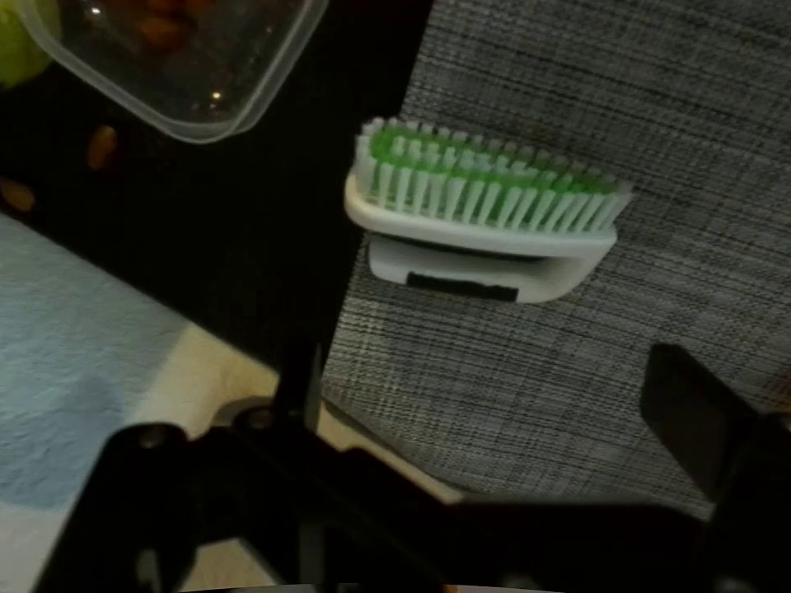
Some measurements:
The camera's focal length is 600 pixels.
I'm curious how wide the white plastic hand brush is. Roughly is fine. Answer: 0.06 metres
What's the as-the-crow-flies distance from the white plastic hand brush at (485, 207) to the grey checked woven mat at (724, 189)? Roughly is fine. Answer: 0.10 metres
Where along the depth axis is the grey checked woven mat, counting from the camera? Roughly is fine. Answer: 0.24 metres
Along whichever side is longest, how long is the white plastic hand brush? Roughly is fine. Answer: 0.10 metres
